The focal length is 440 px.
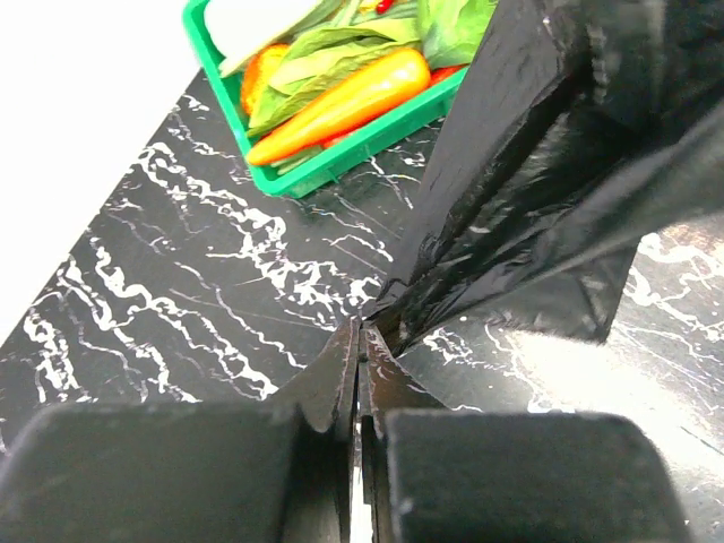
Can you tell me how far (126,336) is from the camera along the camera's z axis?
478 millimetres

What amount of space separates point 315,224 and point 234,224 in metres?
0.09

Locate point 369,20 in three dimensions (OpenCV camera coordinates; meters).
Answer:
(0.006, -0.249, 0.427)

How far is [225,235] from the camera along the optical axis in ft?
1.55

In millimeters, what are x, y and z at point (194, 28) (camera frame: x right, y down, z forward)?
(-175, -255, 450)

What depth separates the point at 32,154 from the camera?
1.393ft

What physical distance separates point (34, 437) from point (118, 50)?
50.9 centimetres

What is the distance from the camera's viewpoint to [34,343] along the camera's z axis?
1.654 feet

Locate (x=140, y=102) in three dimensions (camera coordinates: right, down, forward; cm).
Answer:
(-24.7, -19.2, 48.4)

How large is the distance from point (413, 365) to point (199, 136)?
0.35m

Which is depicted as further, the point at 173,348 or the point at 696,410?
the point at 173,348

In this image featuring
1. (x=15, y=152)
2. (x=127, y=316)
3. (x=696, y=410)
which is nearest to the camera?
(x=696, y=410)

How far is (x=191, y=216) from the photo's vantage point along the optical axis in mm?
485

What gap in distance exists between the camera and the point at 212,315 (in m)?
0.46

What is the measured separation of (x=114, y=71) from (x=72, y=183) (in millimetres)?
129

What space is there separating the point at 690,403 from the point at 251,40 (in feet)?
1.65

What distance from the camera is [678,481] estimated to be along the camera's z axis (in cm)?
34.2

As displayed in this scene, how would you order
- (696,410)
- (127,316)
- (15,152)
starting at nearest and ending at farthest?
(696,410)
(15,152)
(127,316)

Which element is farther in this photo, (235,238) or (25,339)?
(25,339)

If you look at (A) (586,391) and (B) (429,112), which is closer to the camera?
(A) (586,391)

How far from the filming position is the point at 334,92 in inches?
15.05

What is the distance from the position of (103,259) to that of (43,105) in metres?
0.17

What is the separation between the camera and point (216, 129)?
1.633 ft
